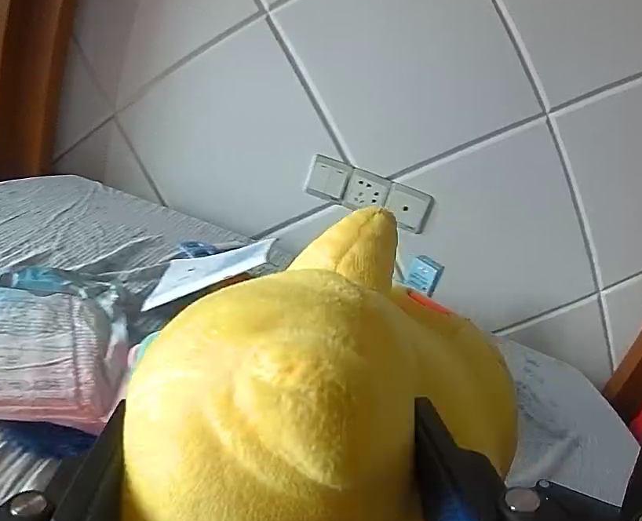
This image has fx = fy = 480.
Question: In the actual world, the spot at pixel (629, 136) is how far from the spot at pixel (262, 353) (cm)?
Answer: 105.6 centimetres.

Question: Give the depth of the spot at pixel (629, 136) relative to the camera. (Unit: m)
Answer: 0.854 metres.

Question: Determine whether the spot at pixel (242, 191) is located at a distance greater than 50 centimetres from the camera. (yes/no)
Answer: Yes.

